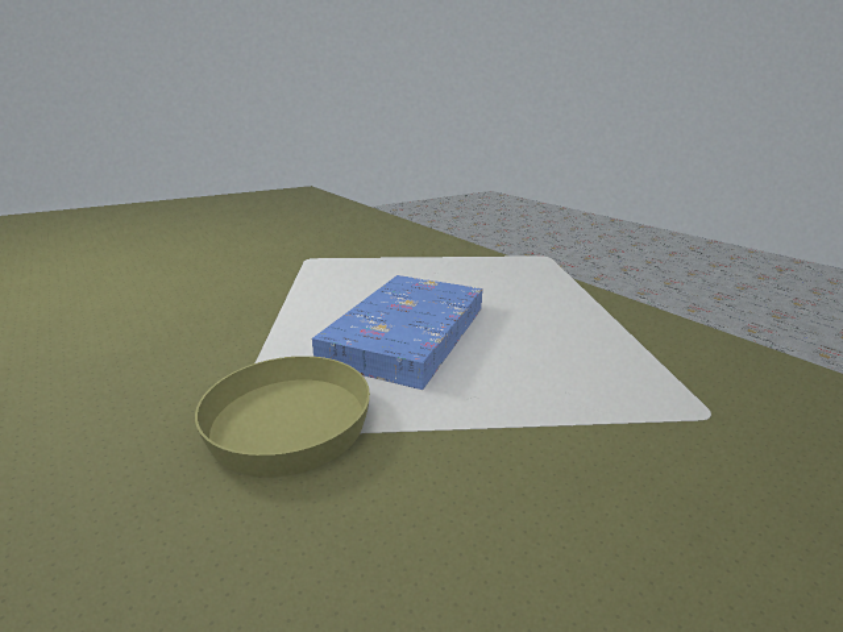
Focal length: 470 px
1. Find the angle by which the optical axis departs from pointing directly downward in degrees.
Around 65°.
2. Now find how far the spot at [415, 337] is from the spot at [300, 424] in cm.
Around 14 cm.
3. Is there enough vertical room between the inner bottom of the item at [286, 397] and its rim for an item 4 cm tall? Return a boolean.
False
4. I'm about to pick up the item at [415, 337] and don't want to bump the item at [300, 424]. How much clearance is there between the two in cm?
Around 2 cm.
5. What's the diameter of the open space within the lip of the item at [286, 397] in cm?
Around 13 cm.
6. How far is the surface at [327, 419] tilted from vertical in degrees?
Around 90°.
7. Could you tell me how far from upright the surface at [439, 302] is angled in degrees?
Around 90°.
